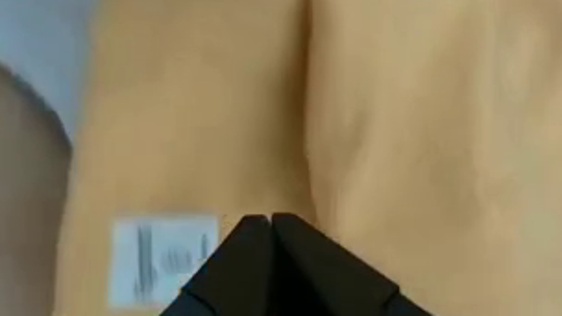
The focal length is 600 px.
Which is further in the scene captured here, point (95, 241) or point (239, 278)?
point (95, 241)

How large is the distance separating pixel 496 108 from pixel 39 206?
0.147 metres

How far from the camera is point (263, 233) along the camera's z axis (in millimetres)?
95

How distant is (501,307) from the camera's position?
0.183m

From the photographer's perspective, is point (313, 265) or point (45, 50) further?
point (45, 50)

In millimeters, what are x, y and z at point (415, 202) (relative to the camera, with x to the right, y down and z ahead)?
(36, 12, 173)

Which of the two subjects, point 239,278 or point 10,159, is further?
point 10,159

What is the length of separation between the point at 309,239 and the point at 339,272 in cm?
1.3

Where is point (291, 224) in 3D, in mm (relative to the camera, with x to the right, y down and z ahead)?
(1, 11, 100)

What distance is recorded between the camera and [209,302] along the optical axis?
0.231 feet

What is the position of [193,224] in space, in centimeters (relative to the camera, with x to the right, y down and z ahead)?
(-2.4, 1.8, 16.2)

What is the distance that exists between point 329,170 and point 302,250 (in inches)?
2.81

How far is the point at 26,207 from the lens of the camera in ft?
0.603

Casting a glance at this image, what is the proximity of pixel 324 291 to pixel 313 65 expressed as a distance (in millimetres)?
91

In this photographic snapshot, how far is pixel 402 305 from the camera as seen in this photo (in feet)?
0.238

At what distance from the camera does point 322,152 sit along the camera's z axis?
0.158 meters

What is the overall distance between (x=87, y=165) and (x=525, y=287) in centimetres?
13.4

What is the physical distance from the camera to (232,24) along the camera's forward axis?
0.154 m

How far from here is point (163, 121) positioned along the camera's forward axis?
15.5 centimetres

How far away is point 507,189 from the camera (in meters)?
0.192

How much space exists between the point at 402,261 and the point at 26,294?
4.50 inches
